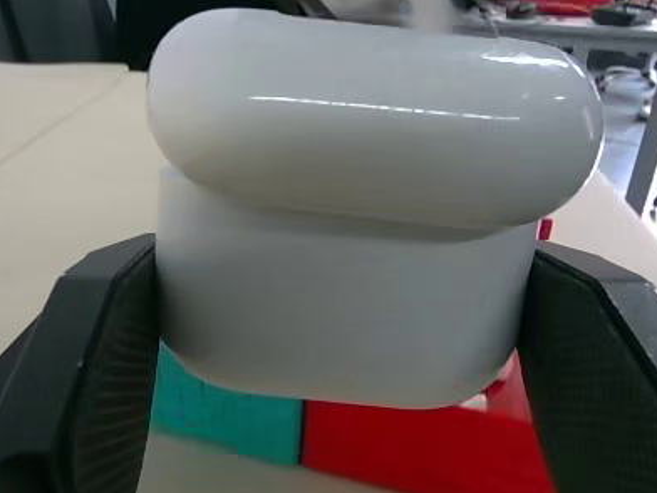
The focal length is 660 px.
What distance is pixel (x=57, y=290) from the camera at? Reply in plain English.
77 millimetres.

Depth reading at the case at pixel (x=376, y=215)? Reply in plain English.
Depth: 79 millimetres.

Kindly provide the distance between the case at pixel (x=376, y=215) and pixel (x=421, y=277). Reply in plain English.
The distance is about 11 millimetres.

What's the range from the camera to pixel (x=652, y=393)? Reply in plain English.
I'd say 64 millimetres.

